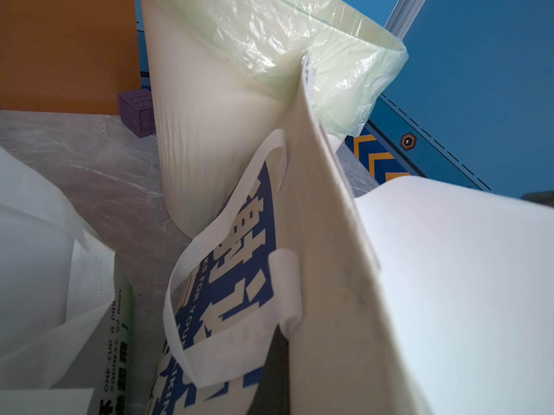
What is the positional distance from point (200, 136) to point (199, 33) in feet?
0.267

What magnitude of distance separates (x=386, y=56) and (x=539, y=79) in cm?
48.5

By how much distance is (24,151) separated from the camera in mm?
361

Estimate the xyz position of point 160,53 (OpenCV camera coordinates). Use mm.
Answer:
(-92, -116, 191)

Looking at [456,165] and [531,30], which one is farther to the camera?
[456,165]

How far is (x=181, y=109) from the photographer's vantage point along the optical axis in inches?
8.34

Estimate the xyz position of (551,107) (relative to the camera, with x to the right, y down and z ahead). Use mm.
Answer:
(510, -175, 397)

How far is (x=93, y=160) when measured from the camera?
389 mm

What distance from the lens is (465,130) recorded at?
513 mm

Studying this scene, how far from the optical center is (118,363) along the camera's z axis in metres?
0.206

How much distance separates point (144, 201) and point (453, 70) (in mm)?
699

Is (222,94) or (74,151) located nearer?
(222,94)

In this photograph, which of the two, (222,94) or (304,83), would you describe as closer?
(304,83)

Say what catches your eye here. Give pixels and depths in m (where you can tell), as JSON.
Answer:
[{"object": "bag wall", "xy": [324, 251]}, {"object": "small purple cube", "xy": [135, 111], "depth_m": 0.421}]

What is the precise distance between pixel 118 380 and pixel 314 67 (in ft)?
0.908

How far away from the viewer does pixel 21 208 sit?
117 millimetres

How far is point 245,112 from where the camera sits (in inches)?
7.31

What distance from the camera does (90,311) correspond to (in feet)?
0.504
